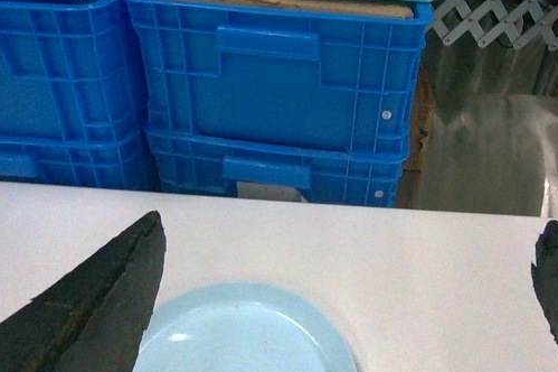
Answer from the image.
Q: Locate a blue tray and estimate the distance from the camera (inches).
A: x=245, y=341, 14.0 in
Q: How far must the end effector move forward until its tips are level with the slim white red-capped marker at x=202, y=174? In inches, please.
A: slim white red-capped marker not found
